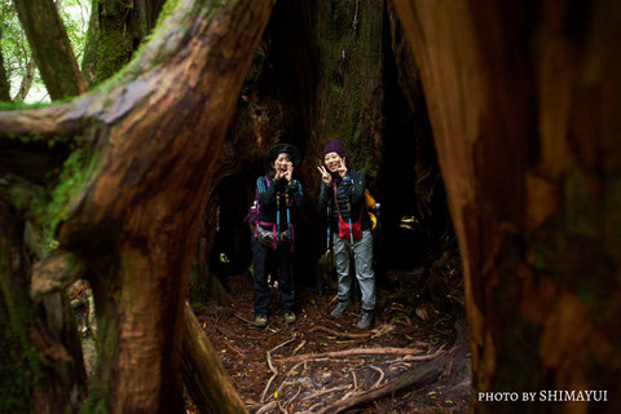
Checking: how far is the woman making peace sign at <348, 229> from my camera right now?
a) 22.4 m
b) 12.2 m
c) 3.6 m
d) 6.6 m
Answer: c
Next: overall length of the woman making peace sign at <348, 229>.
a) 3.1 m
b) 1.6 m
Answer: b
how far the backpack at <255, 203> from the hiking pants at <360, 268>
a) 0.5 m
b) 4.5 m
c) 1.1 m
d) 2.2 m
Answer: c
